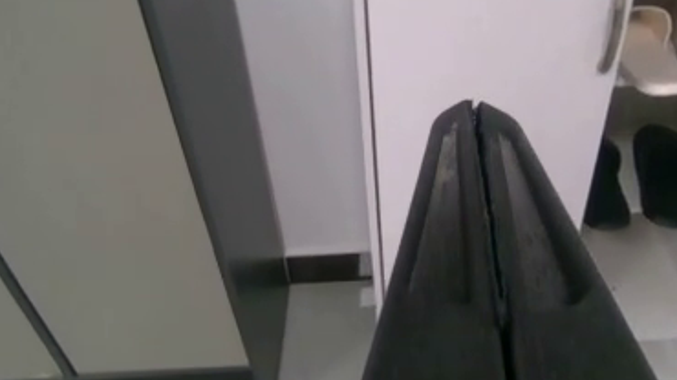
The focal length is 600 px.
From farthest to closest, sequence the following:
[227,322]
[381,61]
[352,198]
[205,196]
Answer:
[352,198] > [227,322] > [205,196] > [381,61]

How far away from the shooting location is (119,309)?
796mm

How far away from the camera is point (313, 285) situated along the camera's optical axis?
1138 millimetres

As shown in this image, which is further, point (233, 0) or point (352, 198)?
point (352, 198)

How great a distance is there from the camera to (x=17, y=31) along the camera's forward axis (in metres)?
0.533

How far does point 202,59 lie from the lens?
2.105 feet

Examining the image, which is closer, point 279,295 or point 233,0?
point 233,0

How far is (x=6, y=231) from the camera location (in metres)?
0.703

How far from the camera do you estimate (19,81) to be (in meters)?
0.566

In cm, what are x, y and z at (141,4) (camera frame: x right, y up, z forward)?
(-15.7, 15.0, 50.7)

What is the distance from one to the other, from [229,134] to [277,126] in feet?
0.598

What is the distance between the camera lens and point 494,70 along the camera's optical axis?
0.540m

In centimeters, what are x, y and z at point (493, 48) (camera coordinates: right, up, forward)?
(13.7, 12.7, 52.5)

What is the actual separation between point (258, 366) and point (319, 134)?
0.344 metres

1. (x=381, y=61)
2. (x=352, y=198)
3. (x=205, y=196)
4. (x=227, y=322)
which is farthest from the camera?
(x=352, y=198)

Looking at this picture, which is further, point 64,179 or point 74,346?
point 74,346

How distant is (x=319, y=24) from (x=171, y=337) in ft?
1.470

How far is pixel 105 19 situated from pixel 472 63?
31.1 cm

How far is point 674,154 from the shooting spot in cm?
78.7

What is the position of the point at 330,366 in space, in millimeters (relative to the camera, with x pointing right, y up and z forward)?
(-11, -290, 1037)

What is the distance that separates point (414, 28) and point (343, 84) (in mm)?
359

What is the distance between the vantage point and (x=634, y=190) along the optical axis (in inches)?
30.73

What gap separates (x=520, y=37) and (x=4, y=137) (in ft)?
1.592
